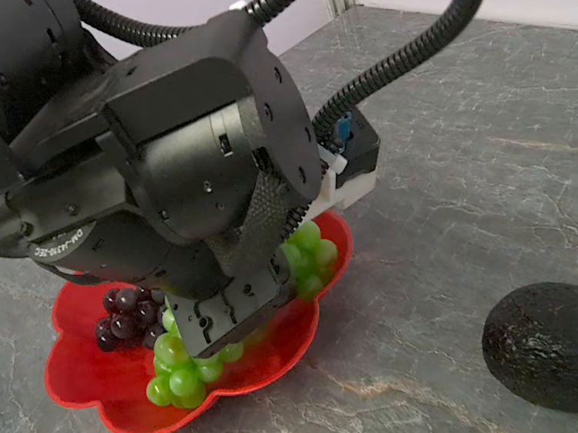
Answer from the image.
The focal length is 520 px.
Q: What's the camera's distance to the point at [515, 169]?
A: Looks like 454 millimeters.
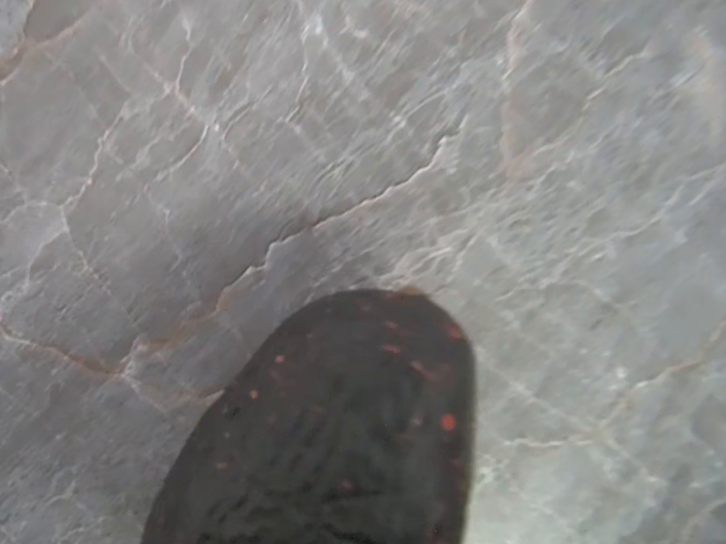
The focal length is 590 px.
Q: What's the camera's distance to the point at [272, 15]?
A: Looks like 157 millimeters.
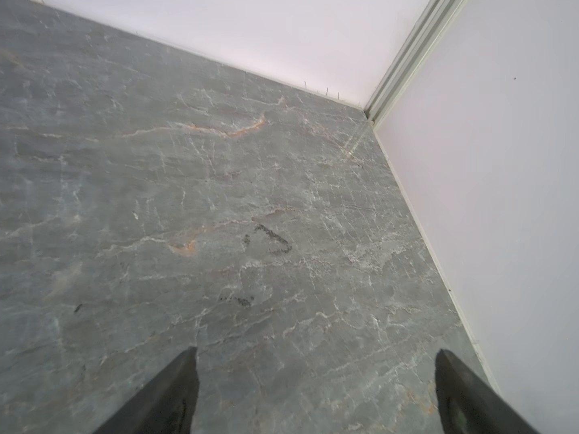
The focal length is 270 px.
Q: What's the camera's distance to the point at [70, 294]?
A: Looks like 198 millimeters.
